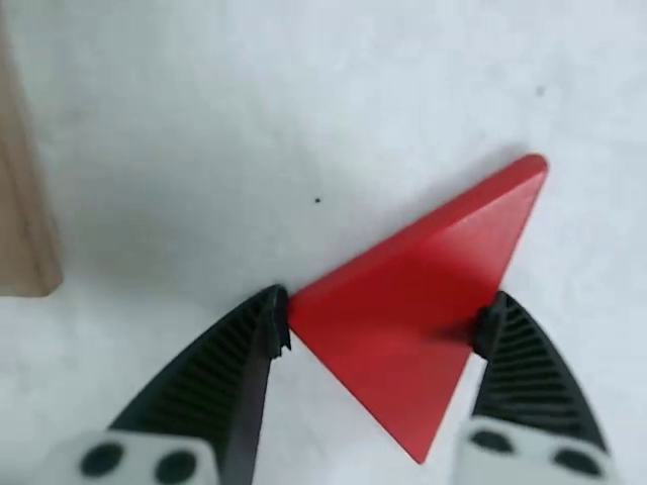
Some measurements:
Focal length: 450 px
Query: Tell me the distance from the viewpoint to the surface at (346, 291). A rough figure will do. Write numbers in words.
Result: Eleven centimetres
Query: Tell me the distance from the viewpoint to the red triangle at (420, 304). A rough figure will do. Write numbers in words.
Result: Twelve centimetres
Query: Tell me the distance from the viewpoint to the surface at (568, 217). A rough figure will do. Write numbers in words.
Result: Ten centimetres
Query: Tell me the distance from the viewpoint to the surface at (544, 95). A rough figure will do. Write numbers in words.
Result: Nine centimetres
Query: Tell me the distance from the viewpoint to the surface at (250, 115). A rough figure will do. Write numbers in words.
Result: Ten centimetres
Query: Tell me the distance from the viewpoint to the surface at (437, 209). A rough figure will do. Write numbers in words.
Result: Eleven centimetres
